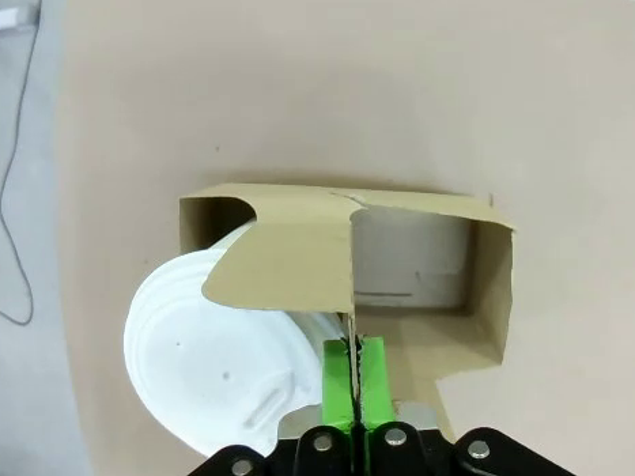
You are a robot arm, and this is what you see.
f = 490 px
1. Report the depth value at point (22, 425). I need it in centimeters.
137.6 centimeters.
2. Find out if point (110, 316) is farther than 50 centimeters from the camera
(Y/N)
N.
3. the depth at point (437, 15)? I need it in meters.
0.315 meters.
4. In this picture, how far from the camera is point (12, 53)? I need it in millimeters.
1177 millimeters.
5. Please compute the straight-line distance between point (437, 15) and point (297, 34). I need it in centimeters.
9.9 centimeters.
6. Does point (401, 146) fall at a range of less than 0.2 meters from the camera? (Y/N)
N.
